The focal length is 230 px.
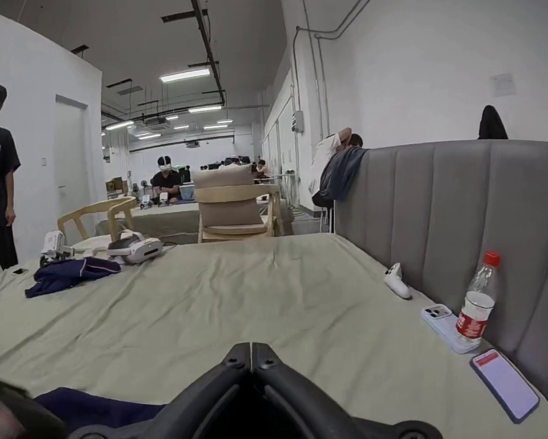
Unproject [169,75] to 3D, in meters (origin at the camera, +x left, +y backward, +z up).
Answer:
(2.433, -4.666, 3.615)

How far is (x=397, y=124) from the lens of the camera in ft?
7.460

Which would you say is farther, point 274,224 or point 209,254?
point 274,224

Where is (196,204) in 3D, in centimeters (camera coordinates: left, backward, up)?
(84.6, -245.5, 17.2)

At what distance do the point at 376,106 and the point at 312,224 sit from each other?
6.112ft

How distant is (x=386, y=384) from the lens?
0.881 ft

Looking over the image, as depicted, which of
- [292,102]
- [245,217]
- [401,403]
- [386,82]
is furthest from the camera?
[292,102]

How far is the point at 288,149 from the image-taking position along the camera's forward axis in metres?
5.260

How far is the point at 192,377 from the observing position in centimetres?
29.5

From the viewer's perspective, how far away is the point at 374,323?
0.422 meters

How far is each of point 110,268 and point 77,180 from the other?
9.839ft

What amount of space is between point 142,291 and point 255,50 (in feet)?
27.269

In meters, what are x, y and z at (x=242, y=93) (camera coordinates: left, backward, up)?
(1.087, -7.881, 4.742)

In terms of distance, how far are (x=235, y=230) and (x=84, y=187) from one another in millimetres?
2931

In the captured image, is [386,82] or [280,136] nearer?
[386,82]

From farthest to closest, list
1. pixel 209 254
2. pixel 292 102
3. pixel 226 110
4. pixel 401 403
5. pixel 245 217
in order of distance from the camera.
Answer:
1. pixel 226 110
2. pixel 292 102
3. pixel 245 217
4. pixel 209 254
5. pixel 401 403

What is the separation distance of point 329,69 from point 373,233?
369.6cm

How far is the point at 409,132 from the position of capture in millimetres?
2086

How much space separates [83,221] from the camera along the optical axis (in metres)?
2.653

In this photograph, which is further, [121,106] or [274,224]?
[121,106]

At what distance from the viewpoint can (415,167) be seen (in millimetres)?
534

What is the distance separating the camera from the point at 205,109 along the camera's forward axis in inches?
285.54

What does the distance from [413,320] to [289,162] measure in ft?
16.639
